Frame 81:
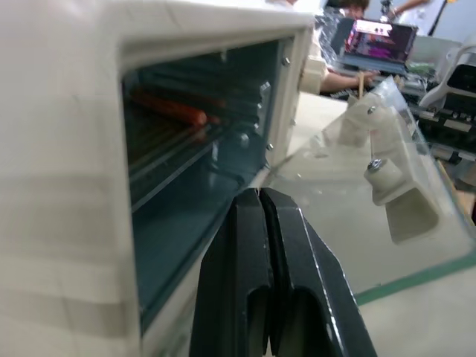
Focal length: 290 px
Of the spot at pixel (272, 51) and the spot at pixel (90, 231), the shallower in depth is the spot at pixel (90, 231).
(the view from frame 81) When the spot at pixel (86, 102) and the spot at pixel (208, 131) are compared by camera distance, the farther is the spot at pixel (208, 131).
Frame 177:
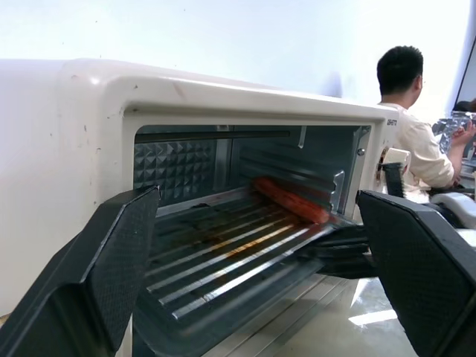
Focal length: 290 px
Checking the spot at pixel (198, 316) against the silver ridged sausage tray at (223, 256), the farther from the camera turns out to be the silver ridged sausage tray at (223, 256).
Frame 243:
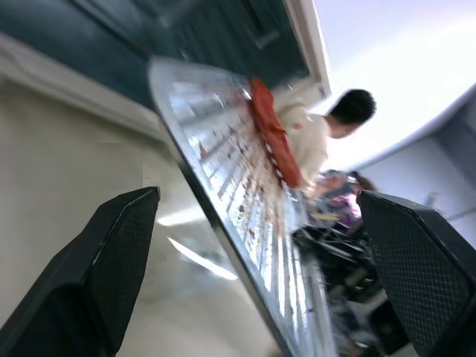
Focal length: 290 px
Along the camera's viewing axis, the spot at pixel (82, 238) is sixty-six millimetres out.
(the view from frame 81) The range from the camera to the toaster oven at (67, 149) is seventy-eight millimetres.
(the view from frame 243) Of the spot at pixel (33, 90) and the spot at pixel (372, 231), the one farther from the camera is the spot at pixel (33, 90).
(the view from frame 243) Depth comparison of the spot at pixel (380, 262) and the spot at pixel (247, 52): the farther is the spot at pixel (247, 52).
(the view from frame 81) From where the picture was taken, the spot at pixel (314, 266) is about sixty-two millimetres away.
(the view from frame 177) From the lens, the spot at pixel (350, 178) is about three hundred thirty-five millimetres away.
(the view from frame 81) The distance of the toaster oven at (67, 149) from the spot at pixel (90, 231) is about twenty-six millimetres.
